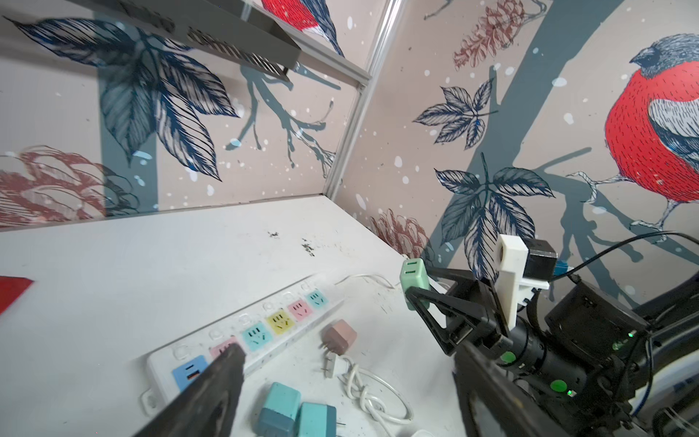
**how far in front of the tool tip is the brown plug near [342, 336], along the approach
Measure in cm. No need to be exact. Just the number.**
22

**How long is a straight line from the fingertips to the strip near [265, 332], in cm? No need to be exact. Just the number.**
31

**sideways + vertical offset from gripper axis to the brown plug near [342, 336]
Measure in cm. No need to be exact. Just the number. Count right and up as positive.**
[-1, -27]

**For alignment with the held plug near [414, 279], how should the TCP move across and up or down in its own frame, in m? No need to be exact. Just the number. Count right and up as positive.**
[0.08, -0.10]

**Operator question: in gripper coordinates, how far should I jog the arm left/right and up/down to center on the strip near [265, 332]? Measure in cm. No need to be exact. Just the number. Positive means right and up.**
[-12, -22]

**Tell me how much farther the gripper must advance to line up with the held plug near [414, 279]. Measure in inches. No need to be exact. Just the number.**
6

